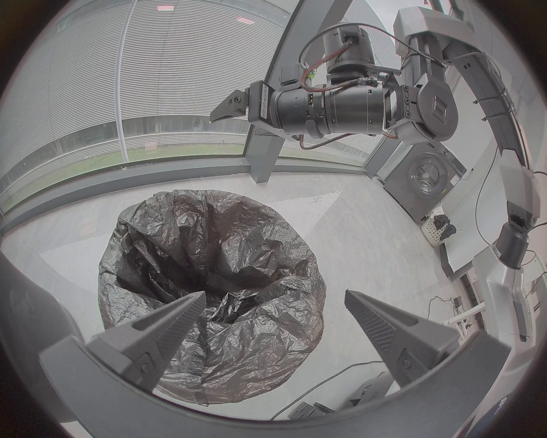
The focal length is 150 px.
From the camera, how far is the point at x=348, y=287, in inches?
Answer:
The point at x=348, y=287 sits about 19.1 in away.
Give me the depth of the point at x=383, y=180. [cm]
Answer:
The depth is 173.7 cm.
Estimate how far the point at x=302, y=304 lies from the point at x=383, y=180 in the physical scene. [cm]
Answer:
My estimate is 227.8 cm.
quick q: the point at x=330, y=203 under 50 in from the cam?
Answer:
Yes.
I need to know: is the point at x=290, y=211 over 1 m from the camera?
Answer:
No.
